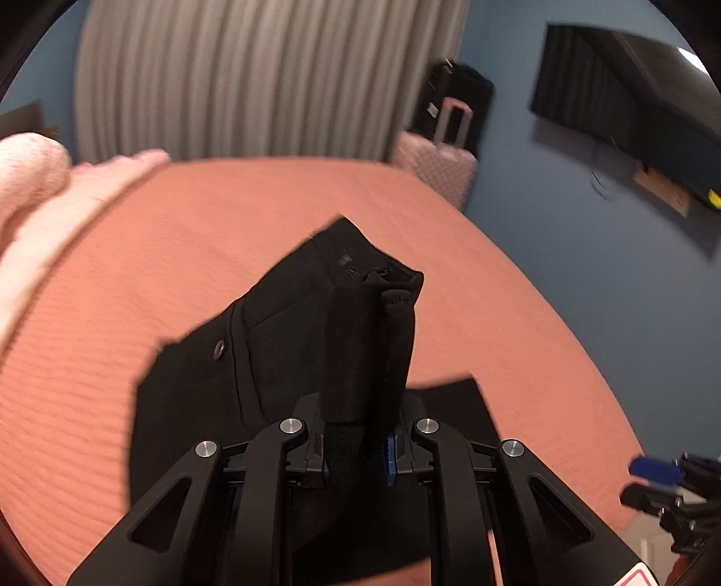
What's the depth of pixel (202, 121) in this frame?
Around 120.6 cm.

how far away is pixel (189, 254) from the camera in this shot
Around 48.4 cm.

Tell me: pixel (193, 511) or pixel (493, 212), which is nearer the camera?
Pixel (193, 511).

Which is at less depth: pixel (422, 97) or pixel (296, 451)?
Pixel (296, 451).

